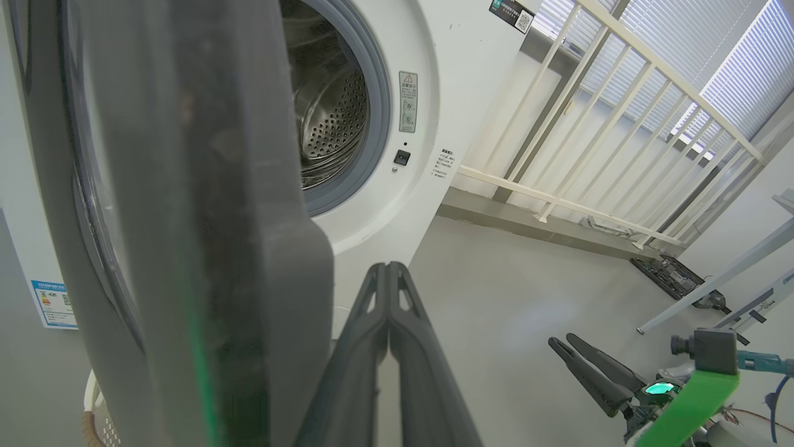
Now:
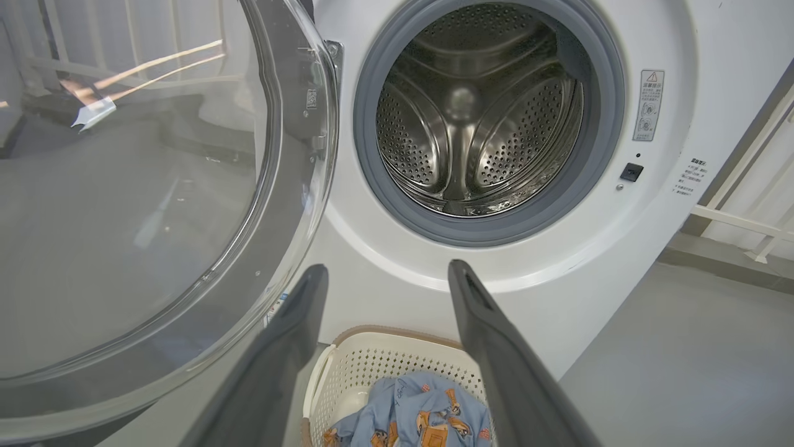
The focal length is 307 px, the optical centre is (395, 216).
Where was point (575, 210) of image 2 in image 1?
[363, 188]
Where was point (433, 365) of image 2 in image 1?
hidden
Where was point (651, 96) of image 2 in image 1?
[409, 95]
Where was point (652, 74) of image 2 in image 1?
[408, 76]
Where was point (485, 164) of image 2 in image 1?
[310, 136]
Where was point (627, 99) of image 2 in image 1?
[391, 96]
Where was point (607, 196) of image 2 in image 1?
[386, 177]
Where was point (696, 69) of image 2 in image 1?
[438, 77]
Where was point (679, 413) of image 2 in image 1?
[466, 340]
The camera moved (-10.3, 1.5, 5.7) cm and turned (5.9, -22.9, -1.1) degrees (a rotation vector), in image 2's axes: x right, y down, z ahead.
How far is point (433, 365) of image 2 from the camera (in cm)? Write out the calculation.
Same point in image 1: hidden, so can't triangulate
Depth by eye ≈ 51.0 cm
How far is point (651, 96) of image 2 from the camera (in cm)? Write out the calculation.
Same point in image 1: (409, 95)
Lens distortion: too large to triangulate
Depth by eye ≈ 33.2 cm
